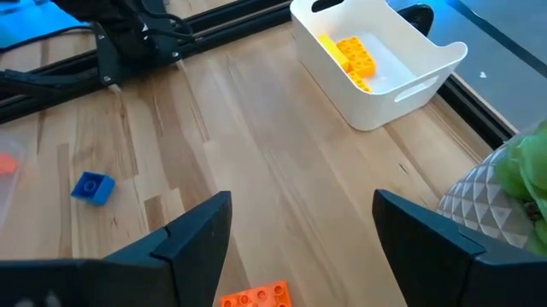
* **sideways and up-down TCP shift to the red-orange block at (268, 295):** 2.0 cm left, then 15.6 cm down
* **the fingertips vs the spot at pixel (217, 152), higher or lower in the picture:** lower
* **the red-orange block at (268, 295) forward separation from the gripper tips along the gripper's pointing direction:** 9.6 cm
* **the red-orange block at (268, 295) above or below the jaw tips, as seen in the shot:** below
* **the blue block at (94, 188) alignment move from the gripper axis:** 22.8 cm left, then 9.5 cm down
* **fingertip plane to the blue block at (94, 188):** 19.2 cm
